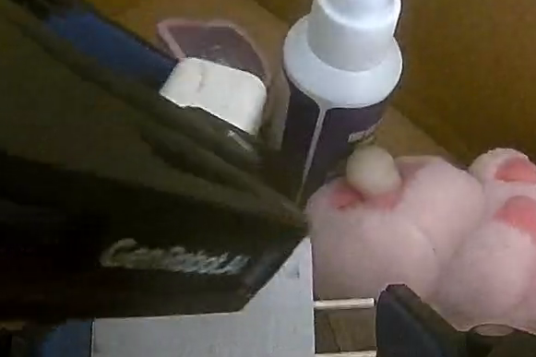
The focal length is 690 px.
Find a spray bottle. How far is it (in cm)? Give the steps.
Location: (342, 59)
Opposite edges: (284, 43), (401, 58)
Span in pixels = √((401 - 284)² + (58 - 43)²) = 118 px
Physical span ≈ 3.2 cm
Distance from the camera = focal length × physical span / span in pixels = 690 × 3.2 / 118 = 18.7 cm
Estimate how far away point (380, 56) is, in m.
0.175
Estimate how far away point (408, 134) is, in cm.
25.9
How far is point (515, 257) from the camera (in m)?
0.156
